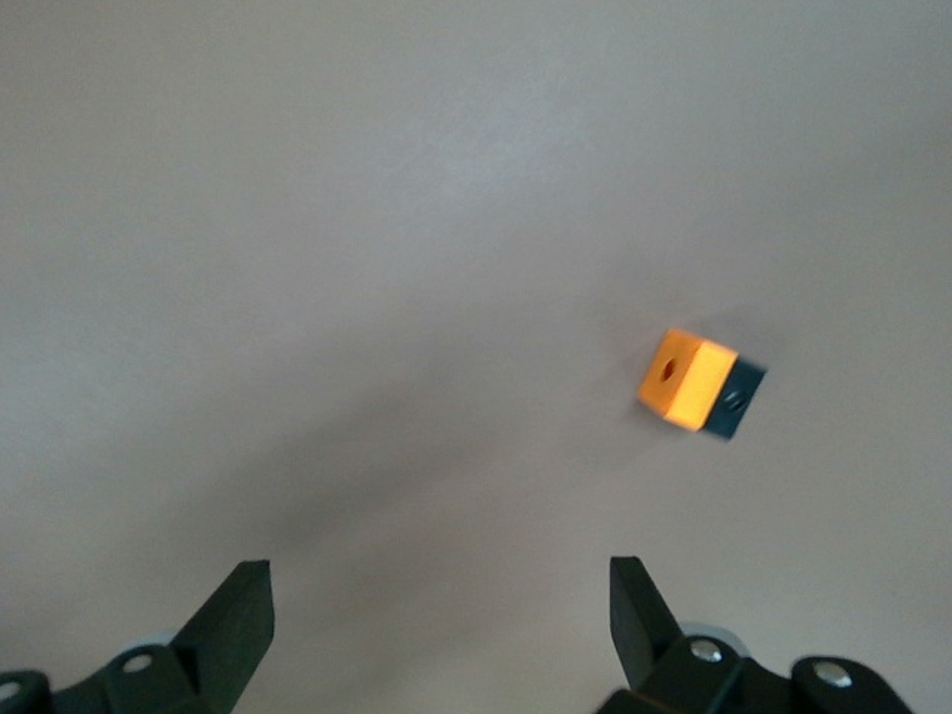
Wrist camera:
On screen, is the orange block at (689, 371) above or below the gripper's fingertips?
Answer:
The orange block at (689, 371) appears above the gripper's fingertips in the picture.
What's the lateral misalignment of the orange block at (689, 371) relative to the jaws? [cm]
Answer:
My estimate is 19.0 cm right.
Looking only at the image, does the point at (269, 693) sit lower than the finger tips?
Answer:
Yes.
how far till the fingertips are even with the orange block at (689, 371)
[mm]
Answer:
Looks like 320 mm.
